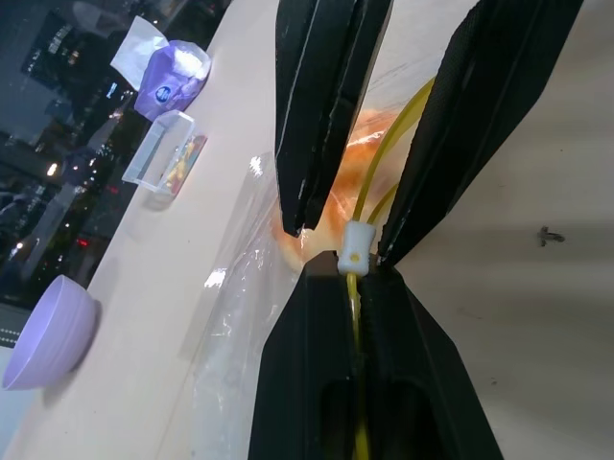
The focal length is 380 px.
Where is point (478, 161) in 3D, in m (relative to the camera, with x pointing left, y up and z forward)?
(-0.033, 0.014, 0.072)

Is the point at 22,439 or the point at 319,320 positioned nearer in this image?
the point at 319,320

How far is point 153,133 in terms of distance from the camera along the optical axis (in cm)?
50.0

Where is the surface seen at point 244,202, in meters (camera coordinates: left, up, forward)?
(0.051, 0.026, 0.307)

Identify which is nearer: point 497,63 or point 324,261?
point 497,63

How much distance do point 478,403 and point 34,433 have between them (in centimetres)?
59.4

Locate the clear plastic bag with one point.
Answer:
(240, 316)

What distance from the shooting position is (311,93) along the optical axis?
0.227 ft

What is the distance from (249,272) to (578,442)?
19.2 cm

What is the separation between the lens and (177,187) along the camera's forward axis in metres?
0.458

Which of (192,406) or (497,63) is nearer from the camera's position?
(497,63)

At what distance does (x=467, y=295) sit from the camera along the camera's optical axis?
0.144 m

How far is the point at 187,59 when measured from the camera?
575 millimetres

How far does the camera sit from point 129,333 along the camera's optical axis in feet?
1.242

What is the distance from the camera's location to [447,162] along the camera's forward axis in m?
0.071

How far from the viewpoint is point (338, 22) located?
0.065m

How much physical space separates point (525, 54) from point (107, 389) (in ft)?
1.363

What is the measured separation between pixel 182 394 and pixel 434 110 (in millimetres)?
254
